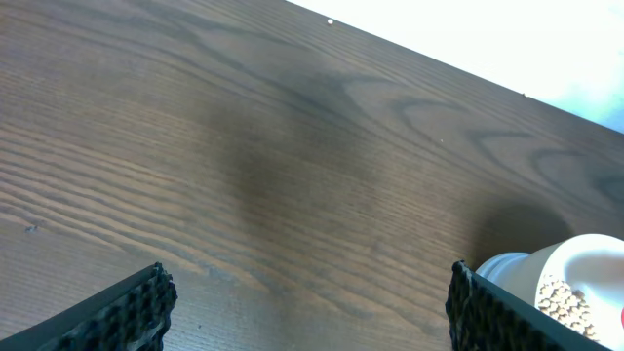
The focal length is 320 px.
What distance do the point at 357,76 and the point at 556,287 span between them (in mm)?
318

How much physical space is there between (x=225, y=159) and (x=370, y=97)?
7.57 inches

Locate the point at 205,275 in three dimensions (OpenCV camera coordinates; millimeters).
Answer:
(-101, 91, 290)

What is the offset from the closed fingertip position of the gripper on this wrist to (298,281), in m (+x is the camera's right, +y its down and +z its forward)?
(-0.014, 0.068, 0.211)

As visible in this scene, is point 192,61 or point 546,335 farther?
point 192,61

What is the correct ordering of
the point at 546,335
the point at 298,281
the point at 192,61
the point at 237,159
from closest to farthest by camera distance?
the point at 546,335 → the point at 298,281 → the point at 237,159 → the point at 192,61

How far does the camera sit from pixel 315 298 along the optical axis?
30.5 centimetres

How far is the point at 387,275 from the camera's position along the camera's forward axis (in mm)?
328

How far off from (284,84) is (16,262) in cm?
30.1

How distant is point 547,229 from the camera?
1.286 feet

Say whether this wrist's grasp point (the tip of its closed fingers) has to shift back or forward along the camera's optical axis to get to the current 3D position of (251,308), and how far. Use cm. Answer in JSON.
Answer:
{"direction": "forward", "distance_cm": 19.4}

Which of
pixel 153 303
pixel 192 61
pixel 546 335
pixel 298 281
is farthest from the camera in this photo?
pixel 192 61

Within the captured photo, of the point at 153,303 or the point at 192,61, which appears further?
the point at 192,61

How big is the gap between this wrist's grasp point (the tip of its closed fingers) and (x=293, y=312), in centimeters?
22.3

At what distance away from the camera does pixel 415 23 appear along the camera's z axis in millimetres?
400

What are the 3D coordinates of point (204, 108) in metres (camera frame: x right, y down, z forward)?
(-0.119, -0.073, 0.342)

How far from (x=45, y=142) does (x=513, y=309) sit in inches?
14.93

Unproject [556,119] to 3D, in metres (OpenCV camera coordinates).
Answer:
(0.353, -0.083, 0.458)

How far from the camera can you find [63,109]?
0.309m

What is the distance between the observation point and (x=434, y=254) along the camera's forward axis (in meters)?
0.347

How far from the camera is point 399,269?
0.333 meters

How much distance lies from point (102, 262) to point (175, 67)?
212mm

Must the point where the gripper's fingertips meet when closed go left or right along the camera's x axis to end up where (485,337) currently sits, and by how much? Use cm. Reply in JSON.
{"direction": "right", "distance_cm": 4.4}

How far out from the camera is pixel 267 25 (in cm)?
39.5

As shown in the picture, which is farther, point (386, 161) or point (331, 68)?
point (331, 68)

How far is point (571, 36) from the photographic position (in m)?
0.364

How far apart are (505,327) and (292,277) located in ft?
0.828
